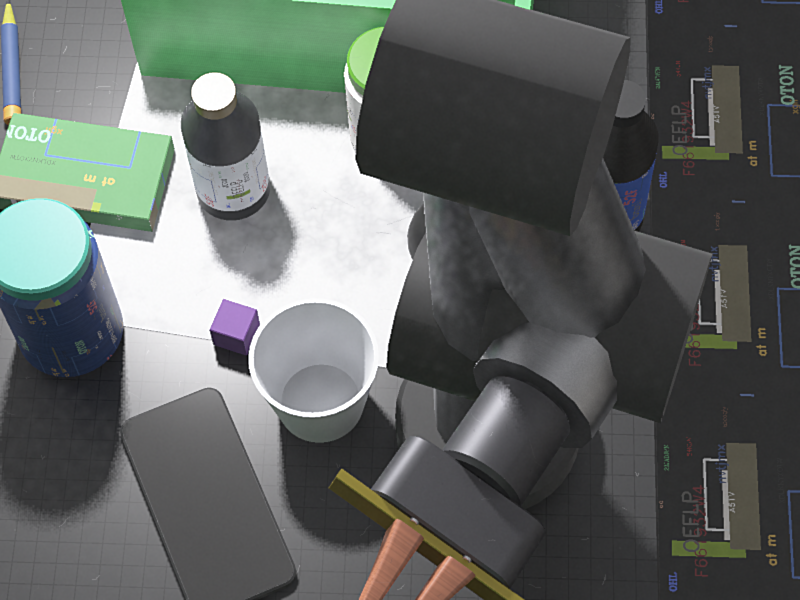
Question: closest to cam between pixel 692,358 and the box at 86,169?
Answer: box at 86,169

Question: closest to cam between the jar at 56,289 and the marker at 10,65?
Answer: jar

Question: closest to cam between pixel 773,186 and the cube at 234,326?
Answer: cube at 234,326

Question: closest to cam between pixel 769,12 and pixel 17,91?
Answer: pixel 17,91

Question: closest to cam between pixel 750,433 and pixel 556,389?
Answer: pixel 556,389

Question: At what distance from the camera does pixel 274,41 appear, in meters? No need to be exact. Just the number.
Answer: 1.4

